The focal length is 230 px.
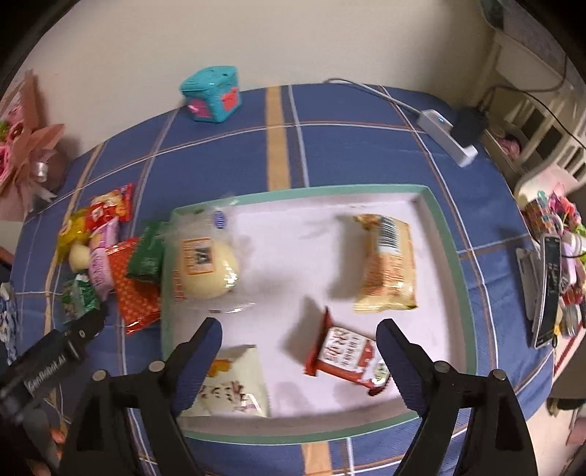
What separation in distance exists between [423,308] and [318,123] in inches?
11.62

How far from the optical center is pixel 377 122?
31.0 centimetres

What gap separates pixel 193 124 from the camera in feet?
1.055

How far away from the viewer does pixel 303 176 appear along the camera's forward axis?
0.265 meters

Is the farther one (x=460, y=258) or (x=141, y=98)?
(x=141, y=98)

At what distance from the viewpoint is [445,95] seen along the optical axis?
0.362 metres

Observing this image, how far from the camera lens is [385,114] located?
0.321 metres

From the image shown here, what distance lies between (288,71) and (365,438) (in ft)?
1.901

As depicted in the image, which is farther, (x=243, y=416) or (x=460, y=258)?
(x=460, y=258)

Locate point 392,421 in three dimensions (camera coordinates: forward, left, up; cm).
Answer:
(14.9, -8.5, -14.6)

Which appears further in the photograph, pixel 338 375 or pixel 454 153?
pixel 454 153

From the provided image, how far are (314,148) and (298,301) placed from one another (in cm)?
20.4

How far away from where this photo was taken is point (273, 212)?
245 mm

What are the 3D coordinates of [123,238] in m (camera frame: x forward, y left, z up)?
(0.243, 0.239, 0.026)

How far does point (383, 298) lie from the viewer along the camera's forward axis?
0.573ft

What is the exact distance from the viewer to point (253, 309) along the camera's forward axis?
210mm

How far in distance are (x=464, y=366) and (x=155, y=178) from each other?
18.46 inches

